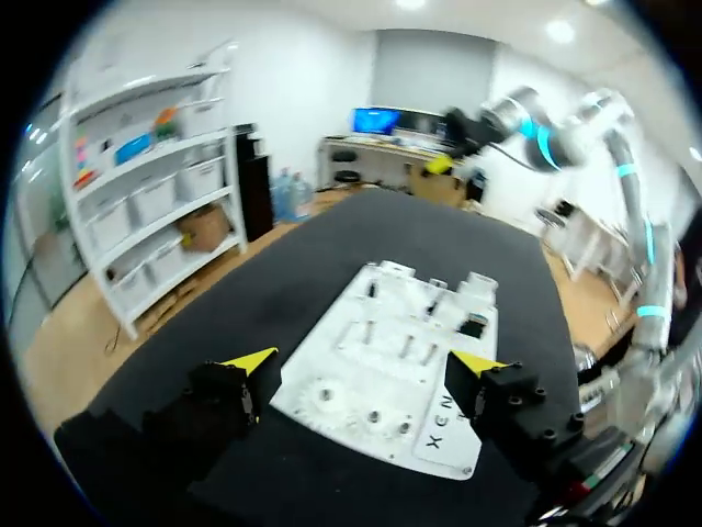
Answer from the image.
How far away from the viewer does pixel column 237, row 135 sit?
4.2 ft.
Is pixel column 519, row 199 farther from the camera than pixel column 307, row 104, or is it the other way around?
Pixel column 519, row 199.
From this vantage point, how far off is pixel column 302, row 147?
7.5 ft.
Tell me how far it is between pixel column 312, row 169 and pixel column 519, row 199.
8.7 ft.
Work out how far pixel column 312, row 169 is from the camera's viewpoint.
8.4 ft.
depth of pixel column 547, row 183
6.7 ft.
